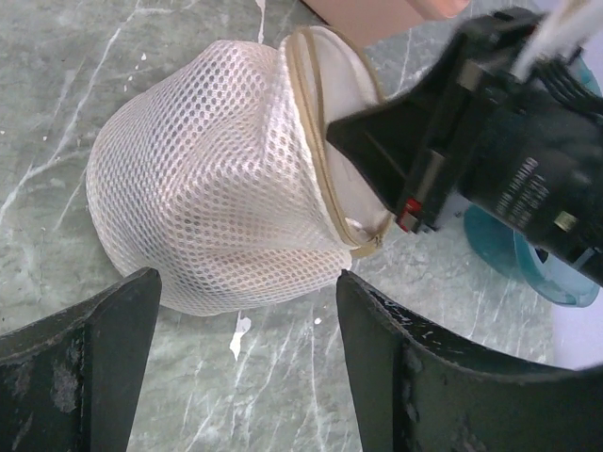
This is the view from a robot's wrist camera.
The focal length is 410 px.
> How far into the scene is pixel (556, 176), counting from the camera? Report lengths in m. Just the number.
0.164
> So how far away from us is pixel (548, 358) in this picture? Report lengths in m. Just the number.
0.687
> What distance is there between pixel (556, 176) and pixel (153, 236)? Report lengths in m. Just the number.
0.180
> In this image, which is closer: pixel (147, 325) or pixel (153, 236)?
pixel (147, 325)
> distance from pixel (147, 325) to pixel (295, 148)? Report lengths in m. Just the number.
0.094
> camera to pixel (250, 118) distance pls
Report lengths in m. Just the number.
0.192
> Along the viewing direction, how far away is pixel (295, 148)? Report lengths in m. Just the number.
0.176
